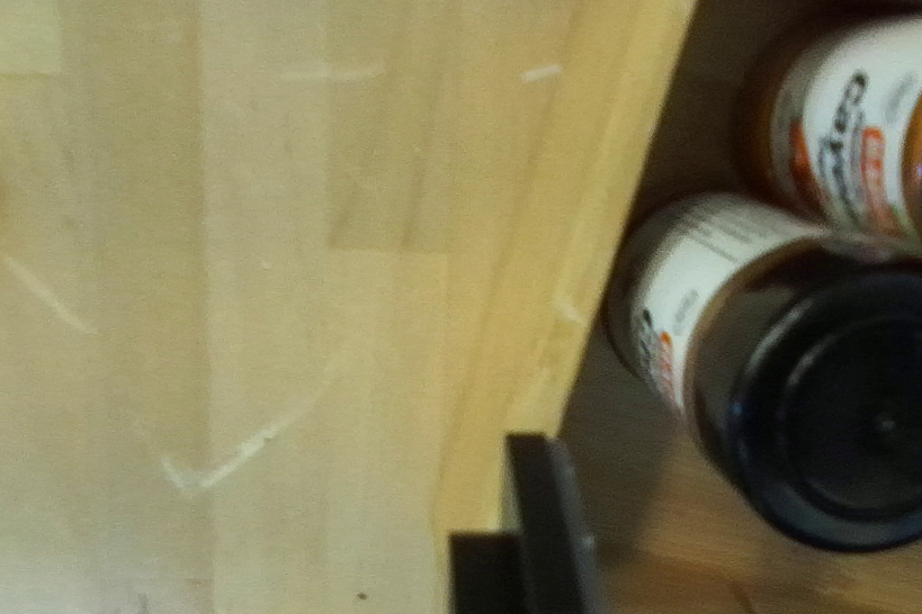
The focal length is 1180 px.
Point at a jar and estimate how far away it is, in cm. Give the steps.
Location: (827, 357)
Endpoints: (755, 509), (858, 237)
Apparent size = sqrt((858 - 755)^2 + (509 - 237)^2) = 291 px
Real size: about 4.2 cm
Depth = focal length * real size / apparent size = 1180 * 4.2 / 291 = 17.0 cm
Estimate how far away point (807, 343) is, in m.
0.17
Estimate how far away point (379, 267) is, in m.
0.28
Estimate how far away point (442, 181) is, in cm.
27.0
